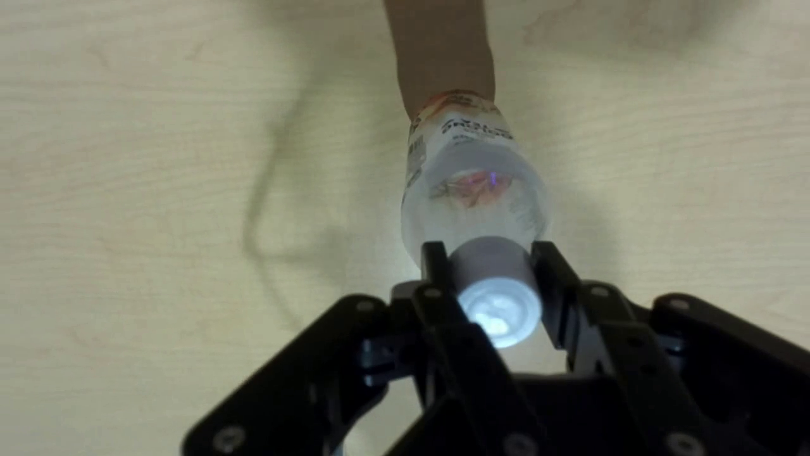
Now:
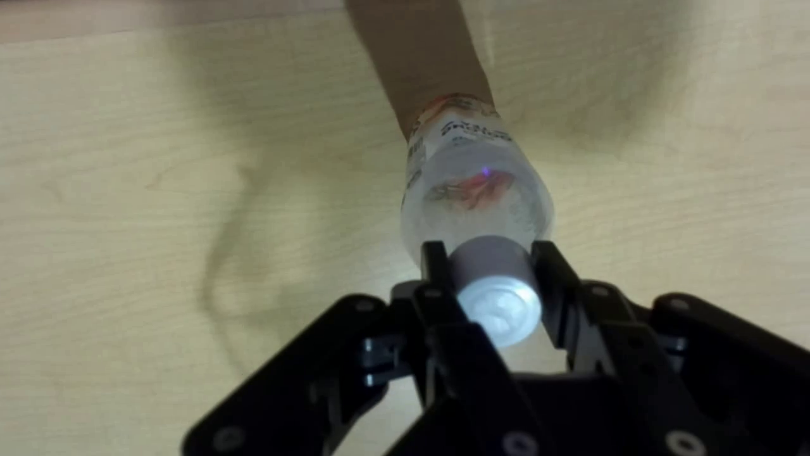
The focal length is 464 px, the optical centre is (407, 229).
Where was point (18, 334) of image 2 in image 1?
[72, 198]
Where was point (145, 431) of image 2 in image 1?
[186, 300]
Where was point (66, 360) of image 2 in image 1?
[115, 227]
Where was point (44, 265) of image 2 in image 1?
[93, 132]
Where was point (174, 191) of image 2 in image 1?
[213, 65]
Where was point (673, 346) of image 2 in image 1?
on the gripper
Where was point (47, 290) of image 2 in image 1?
[96, 157]
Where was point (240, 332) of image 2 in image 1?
[274, 214]
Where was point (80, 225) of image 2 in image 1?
[124, 94]
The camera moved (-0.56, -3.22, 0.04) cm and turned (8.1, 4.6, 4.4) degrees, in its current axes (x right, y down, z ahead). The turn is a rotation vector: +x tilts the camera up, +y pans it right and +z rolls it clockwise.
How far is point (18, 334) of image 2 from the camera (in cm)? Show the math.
Same point in image 1: (72, 198)
Lens distortion: small
Without the rotation = (72, 198) rotated by (-8.1, -4.6, -4.4) degrees = (11, 293)
Parallax in y = 293 − 334 = -41 px
Pixels from centre = 293 − 229 = 64 px
Depth = (focal length × move down − pixels from centre × move ahead) ÷ parallax = (464 × (-3.22) − 64 × 0.04) ÷ (-41) = (-1494.08 − 2.56) ÷ (-41) = -1496.64 ÷ (-41) = 36.5 cm
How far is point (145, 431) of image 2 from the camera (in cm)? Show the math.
Same point in image 1: (186, 300)
Lens distortion: small
Without the rotation = (186, 300) rotated by (-8.1, -4.6, -4.4) degrees = (139, 394)
Parallax in y = 394 − 431 = -37 px
Pixels from centre = 394 − 229 = 165 px
Depth = (focal length × move down − pixels from centre × move ahead) ÷ parallax = (464 × (-3.22) − 165 × 0.04) ÷ (-37) = (-1494.08 − 6.6) ÷ (-37) = -1500.68 ÷ (-37) = 40.6 cm
